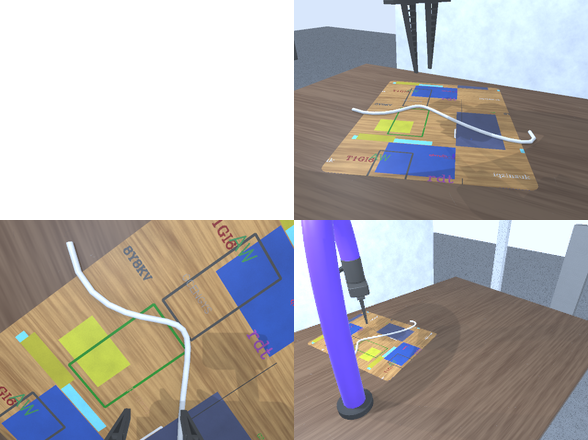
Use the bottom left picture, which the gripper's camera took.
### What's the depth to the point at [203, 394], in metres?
around 0.24 metres

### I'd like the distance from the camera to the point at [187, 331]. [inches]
around 9 inches

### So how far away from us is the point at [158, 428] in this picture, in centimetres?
around 25 centimetres

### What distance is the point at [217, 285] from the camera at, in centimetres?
around 22 centimetres

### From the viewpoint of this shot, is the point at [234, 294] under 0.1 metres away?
no

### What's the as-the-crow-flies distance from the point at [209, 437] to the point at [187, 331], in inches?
around 5 inches

